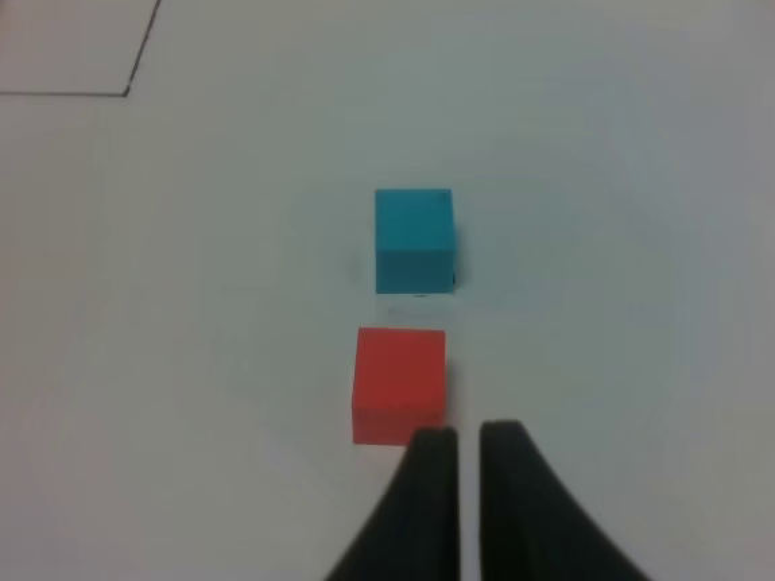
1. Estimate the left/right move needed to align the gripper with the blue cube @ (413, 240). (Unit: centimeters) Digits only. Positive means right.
-1.1
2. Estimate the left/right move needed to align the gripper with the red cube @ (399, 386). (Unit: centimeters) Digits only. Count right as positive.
-1.7
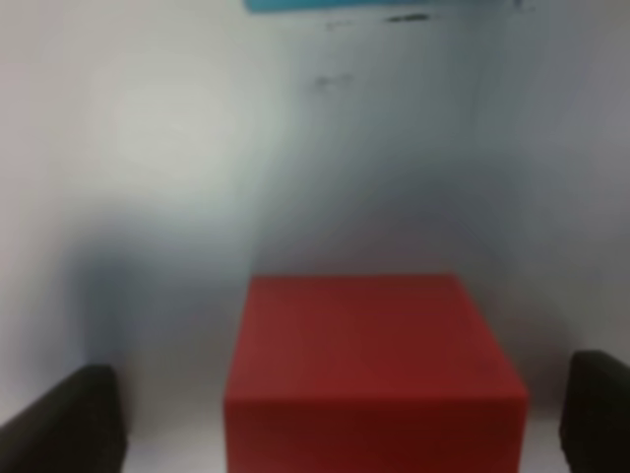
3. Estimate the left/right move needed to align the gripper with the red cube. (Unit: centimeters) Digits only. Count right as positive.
0.4
